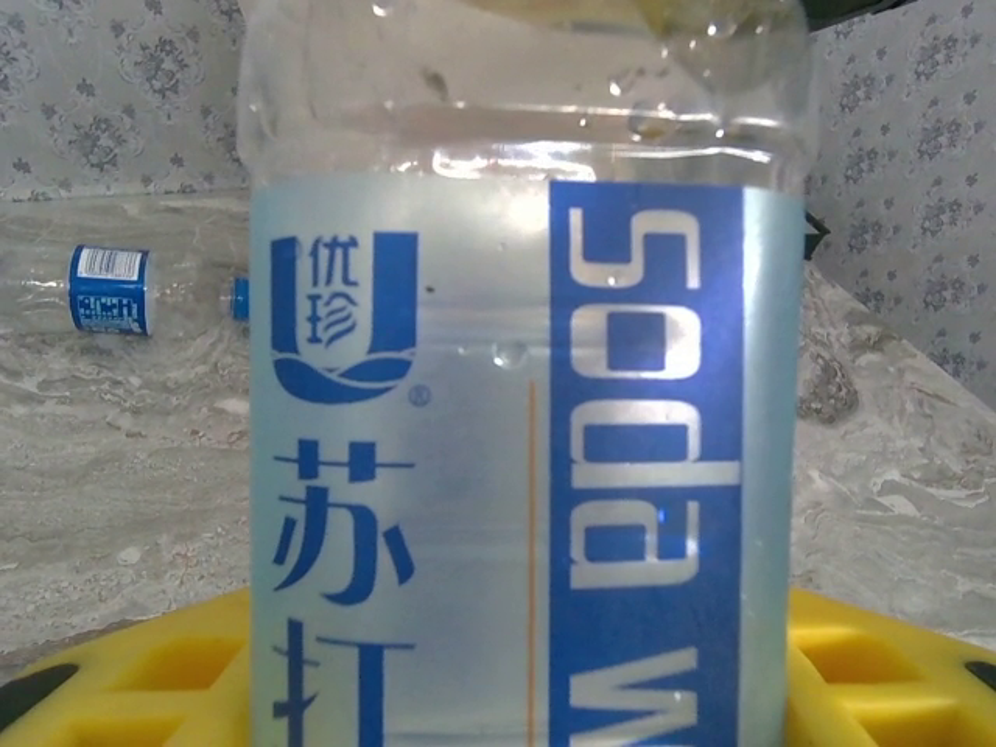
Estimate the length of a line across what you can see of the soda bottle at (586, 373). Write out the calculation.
Actual size ≈ 4.8 cm
Opposite edges: (252, 373), (796, 373)
Apparent size = 796 - 252 = 544 px
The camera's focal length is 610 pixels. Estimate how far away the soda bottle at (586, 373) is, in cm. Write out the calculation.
Distance from the camera = focal length × actual size / apparent size = 610 × 4.8 / 544 = 5.4 cm
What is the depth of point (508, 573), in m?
0.049
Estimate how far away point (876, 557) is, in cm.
44.0
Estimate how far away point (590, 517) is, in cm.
5.0
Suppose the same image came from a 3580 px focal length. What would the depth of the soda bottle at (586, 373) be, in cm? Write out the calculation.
Distance from the camera = focal length × actual size / apparent size = 3580 × 4.8 / 544 = 31.6 cm
